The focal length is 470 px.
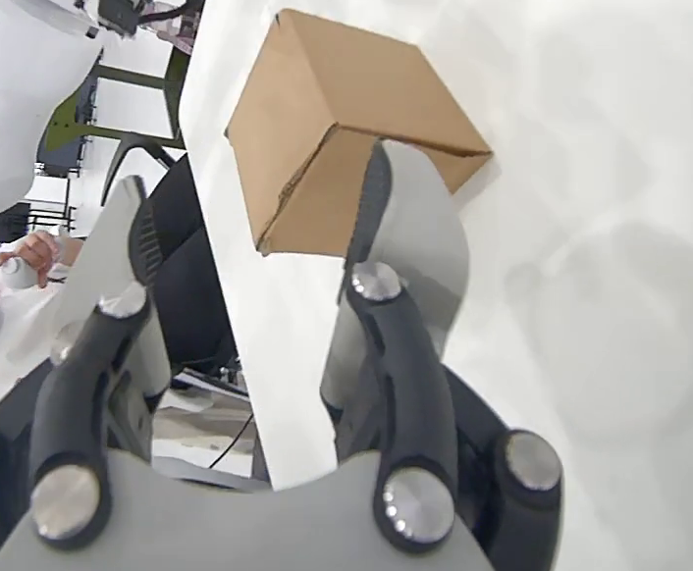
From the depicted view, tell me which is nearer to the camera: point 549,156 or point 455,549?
point 455,549

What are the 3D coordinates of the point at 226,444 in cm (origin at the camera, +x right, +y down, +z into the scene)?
(-25.4, 33.1, 105.1)

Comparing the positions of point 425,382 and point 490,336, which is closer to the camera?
point 425,382

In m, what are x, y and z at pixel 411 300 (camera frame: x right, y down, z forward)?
(0.011, 0.002, 0.086)

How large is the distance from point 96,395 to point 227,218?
41.9cm

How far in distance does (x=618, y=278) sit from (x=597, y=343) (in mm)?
23

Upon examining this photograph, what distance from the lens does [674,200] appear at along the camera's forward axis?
0.487ft

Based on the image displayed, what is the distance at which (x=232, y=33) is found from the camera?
1.459 feet

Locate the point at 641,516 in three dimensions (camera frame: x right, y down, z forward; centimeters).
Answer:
(8.9, 6.9, 16.6)

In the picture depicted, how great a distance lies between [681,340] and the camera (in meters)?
0.152

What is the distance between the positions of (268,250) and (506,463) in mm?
159

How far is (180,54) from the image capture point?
1070mm

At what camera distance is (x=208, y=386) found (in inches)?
34.30

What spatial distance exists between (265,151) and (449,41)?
0.106 meters

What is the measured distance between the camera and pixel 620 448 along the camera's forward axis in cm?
17.0

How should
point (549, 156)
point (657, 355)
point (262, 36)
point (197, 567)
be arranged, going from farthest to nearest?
1. point (262, 36)
2. point (549, 156)
3. point (657, 355)
4. point (197, 567)

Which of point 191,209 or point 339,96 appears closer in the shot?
point 339,96

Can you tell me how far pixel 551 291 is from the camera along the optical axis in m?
0.186

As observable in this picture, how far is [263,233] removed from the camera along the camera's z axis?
0.689ft

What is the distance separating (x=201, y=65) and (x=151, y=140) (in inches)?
15.95

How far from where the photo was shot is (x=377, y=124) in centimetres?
17.7

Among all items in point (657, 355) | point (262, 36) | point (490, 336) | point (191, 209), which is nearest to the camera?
point (657, 355)

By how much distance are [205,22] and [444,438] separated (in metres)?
0.604
